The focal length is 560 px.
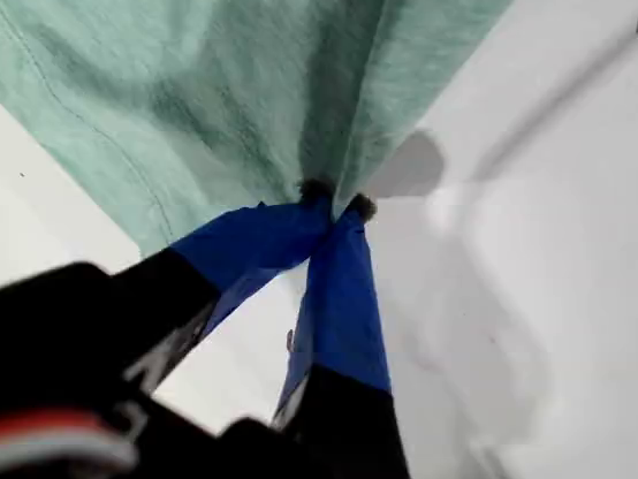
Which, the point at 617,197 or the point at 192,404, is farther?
the point at 192,404

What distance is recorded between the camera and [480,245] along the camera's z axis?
0.163 m

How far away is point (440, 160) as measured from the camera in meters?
0.153

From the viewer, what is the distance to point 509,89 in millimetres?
135

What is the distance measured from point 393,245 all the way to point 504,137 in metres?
0.048

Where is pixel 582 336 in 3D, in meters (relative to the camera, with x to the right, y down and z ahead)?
(0.079, 0.029, 0.170)

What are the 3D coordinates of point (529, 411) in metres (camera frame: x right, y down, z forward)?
(0.072, 0.059, 0.196)

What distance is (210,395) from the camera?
0.259 meters

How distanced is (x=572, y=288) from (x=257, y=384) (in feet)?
0.446

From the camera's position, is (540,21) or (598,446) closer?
(540,21)

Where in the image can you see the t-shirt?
(206,69)

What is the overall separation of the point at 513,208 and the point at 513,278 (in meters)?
0.024

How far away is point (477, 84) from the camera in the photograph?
5.40 inches

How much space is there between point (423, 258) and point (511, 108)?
0.054 m

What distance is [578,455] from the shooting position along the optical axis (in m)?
0.199

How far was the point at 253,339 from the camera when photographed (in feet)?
0.736

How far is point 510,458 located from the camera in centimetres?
21.2
